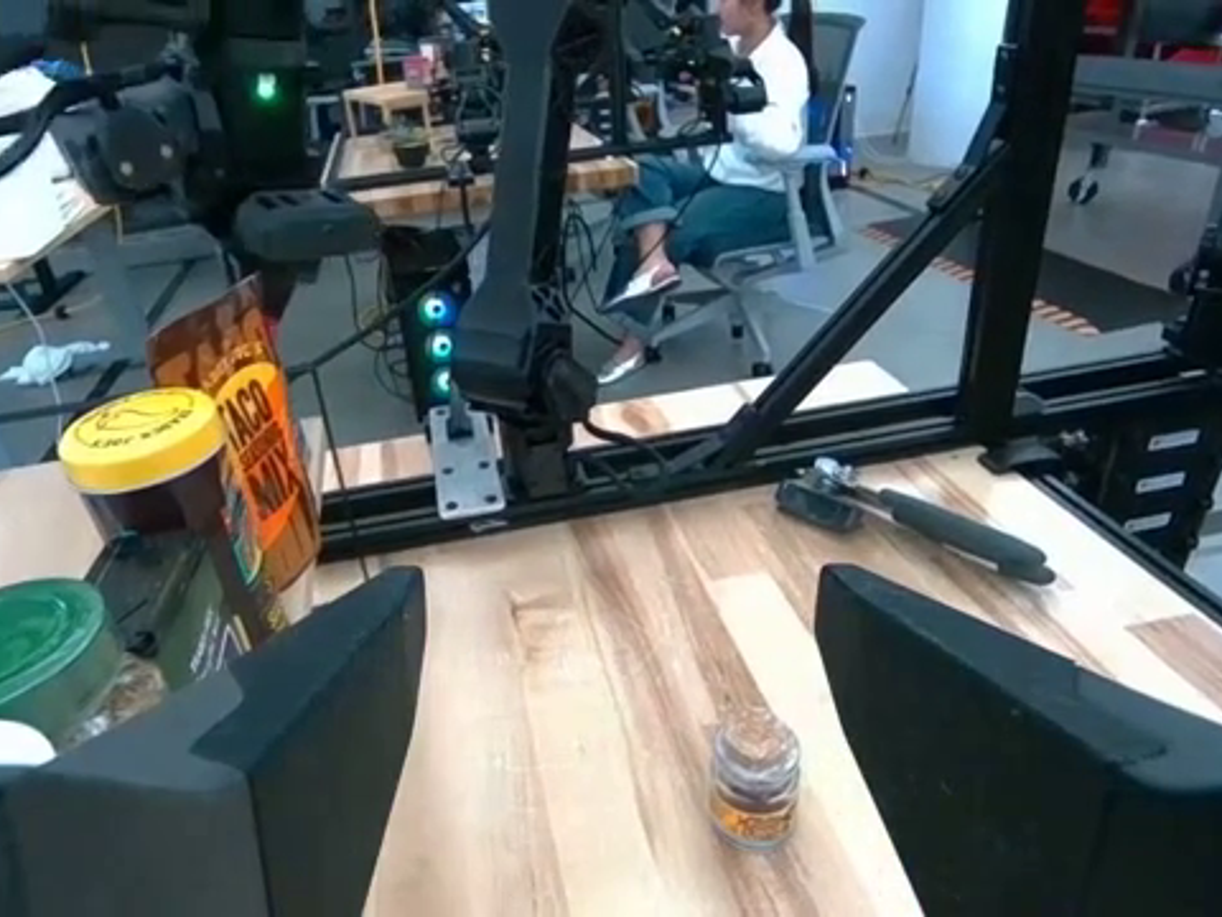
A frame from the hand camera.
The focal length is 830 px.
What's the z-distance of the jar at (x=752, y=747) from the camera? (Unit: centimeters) It's roughly 36.9 cm from the lens.
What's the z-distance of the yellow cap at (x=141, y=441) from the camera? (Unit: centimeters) It's roughly 25.5 cm from the lens.
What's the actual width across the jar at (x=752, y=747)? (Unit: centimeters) Best guess: 3.9 cm.
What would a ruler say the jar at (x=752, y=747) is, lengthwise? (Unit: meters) It comes to about 0.066 m.
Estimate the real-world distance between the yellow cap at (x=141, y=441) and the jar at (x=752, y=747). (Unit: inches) Estimated: 11.0 in.
